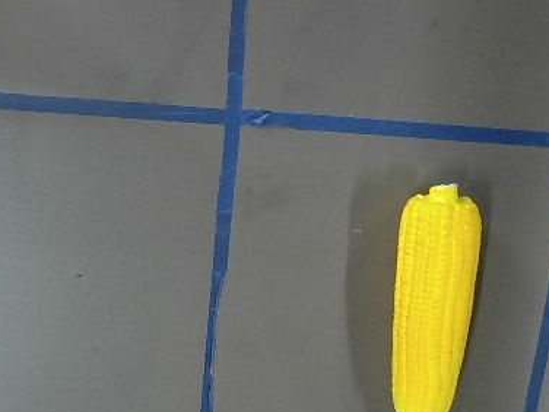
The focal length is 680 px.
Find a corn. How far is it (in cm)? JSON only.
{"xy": [441, 224], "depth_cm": 41.7}
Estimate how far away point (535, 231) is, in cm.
46.8
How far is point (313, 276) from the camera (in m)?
0.464
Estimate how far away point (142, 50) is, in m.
0.419
